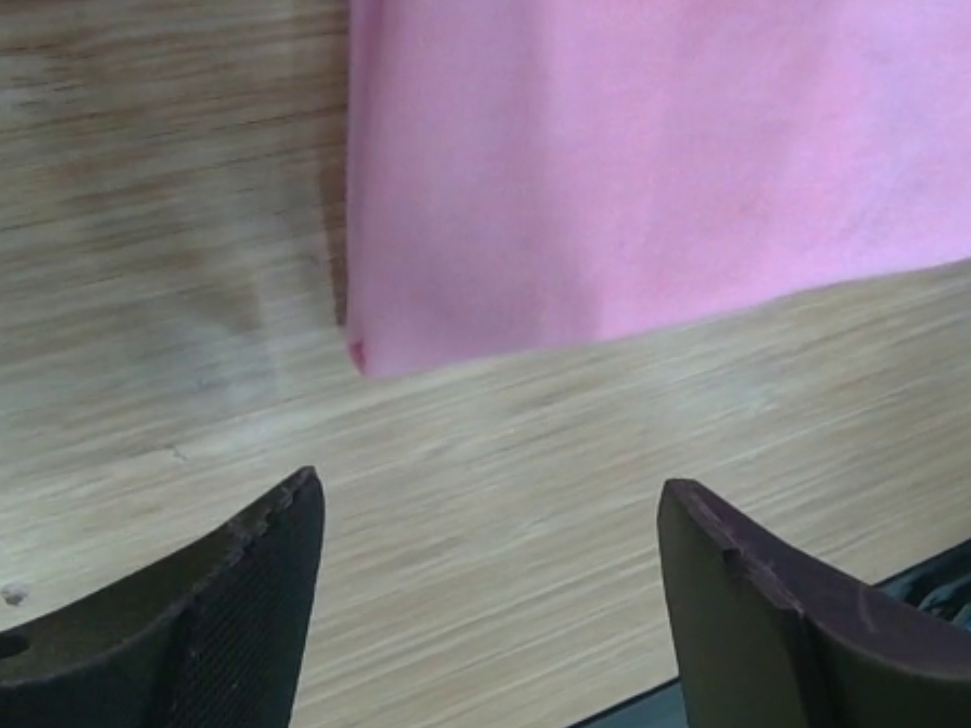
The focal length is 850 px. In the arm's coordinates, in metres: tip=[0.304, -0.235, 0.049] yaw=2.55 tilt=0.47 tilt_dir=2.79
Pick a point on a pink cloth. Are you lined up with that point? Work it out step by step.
Pink cloth: pixel (666, 92)
Where the gripper would land: (417, 355)
Gap right in the image ≈ 0.042 m
Gap up in the image ≈ 0.055 m
Image right, in the arm's axes = (cos(yaw), sin(yaw)) = (cos(2.55), sin(2.55)) = (-0.830, 0.558)
Image up, in the arm's axes = (-sin(yaw), cos(yaw)) = (-0.558, -0.830)
Move = gap right × image right + gap up × image up = 0.042 × (-0.830, 0.558) + 0.055 × (-0.558, -0.830) = (-0.066, -0.022) m
New position = tip + move = (0.304, -0.235) + (-0.066, -0.022) = (0.238, -0.257) m
Length of the move = √((-0.066)² + (-0.022)²) = 0.070 m
Lined up (within 0.02 m)? 0.070 ≥ 0.02, so no
